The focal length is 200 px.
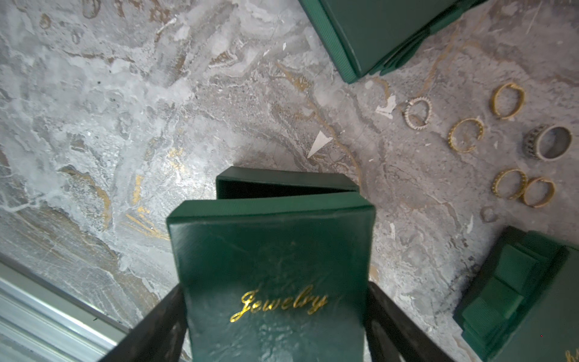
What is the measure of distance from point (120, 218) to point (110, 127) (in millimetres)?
66

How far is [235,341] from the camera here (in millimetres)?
87

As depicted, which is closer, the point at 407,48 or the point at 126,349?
the point at 126,349

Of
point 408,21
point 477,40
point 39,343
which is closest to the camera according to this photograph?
point 408,21

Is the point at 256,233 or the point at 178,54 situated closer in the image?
the point at 256,233

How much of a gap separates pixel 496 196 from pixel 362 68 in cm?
13.8

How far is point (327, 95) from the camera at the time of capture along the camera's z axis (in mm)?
134

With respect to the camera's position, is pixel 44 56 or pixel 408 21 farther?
pixel 44 56

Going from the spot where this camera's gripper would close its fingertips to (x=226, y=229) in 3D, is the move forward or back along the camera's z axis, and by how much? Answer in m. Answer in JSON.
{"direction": "back", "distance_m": 0.018}

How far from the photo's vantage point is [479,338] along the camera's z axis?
13.7cm

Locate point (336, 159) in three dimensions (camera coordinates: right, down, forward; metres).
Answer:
(0.042, -0.013, 0.143)

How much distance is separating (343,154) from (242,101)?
7.8cm

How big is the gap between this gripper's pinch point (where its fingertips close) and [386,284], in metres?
0.114

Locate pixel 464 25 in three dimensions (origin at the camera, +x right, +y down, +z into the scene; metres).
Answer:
(0.113, -0.086, 0.122)

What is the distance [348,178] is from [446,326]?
5.97 inches

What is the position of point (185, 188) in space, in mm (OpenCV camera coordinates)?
(-69, 7, 152)

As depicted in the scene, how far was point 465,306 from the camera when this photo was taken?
0.501 ft

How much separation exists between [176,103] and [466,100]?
193 millimetres

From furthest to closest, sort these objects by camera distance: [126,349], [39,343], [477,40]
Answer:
[39,343]
[477,40]
[126,349]

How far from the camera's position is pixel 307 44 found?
128 millimetres

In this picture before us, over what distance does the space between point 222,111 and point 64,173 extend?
0.431 ft

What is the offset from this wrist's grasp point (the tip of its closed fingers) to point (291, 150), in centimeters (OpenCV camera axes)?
(0.9, -6.9, 4.8)

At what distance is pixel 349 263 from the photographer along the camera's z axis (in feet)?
0.273

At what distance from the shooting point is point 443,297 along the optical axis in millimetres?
163

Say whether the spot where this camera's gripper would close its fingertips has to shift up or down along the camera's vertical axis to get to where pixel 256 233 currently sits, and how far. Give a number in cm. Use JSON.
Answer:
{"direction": "up", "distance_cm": 3.1}

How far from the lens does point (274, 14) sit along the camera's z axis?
0.410ft

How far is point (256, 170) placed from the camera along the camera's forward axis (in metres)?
0.142
